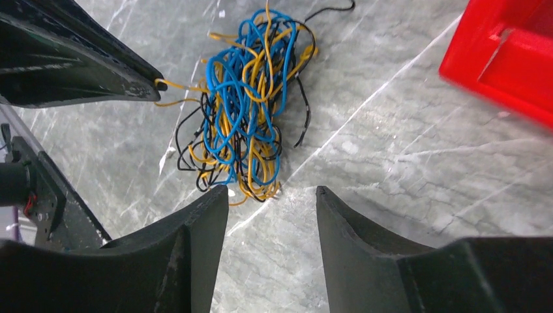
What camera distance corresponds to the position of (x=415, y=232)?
147 millimetres

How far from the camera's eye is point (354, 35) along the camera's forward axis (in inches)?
6.60

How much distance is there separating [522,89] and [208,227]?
0.12m

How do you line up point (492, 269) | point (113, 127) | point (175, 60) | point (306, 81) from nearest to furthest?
point (492, 269)
point (306, 81)
point (175, 60)
point (113, 127)

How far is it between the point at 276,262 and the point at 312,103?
0.358 feet

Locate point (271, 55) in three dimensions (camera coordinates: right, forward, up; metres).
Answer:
(-0.006, 0.165, 0.058)

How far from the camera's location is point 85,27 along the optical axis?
0.13m

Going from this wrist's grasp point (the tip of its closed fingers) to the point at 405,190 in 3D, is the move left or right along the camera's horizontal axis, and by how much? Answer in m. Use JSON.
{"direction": "right", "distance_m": 0.072}

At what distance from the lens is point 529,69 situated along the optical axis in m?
0.09

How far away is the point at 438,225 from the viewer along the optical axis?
0.14 meters

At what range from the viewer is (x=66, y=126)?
37.7 cm

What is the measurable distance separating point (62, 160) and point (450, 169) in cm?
45.2

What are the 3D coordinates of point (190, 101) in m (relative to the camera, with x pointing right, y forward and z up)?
(-0.079, 0.244, 0.046)

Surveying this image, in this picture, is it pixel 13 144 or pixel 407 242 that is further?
pixel 13 144

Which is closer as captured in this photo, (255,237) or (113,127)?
(255,237)

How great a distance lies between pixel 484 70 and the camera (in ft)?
0.34

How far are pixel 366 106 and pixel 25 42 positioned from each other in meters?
0.17

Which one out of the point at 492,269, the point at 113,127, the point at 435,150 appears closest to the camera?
the point at 492,269

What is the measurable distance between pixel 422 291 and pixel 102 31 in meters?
0.17

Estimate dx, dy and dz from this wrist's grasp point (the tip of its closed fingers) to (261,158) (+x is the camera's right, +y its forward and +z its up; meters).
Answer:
(-0.007, 0.027, 0.016)

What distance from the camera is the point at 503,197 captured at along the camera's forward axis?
128 mm

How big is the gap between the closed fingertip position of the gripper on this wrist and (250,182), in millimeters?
25

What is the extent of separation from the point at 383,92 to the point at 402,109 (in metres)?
0.01

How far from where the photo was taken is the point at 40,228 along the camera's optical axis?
392mm

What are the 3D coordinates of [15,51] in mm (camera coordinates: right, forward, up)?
(-130, 137, 51)

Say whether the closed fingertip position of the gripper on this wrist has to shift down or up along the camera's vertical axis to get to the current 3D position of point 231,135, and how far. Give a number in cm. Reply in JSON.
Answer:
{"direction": "up", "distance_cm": 2.9}
